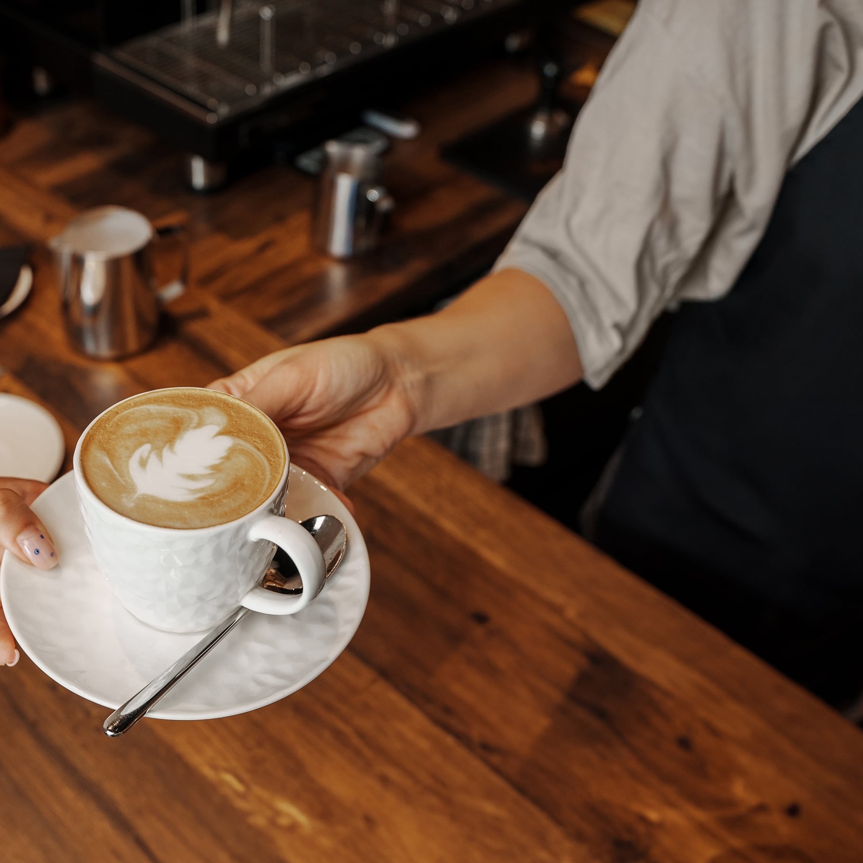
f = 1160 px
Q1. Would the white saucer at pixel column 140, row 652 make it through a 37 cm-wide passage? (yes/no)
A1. Yes.

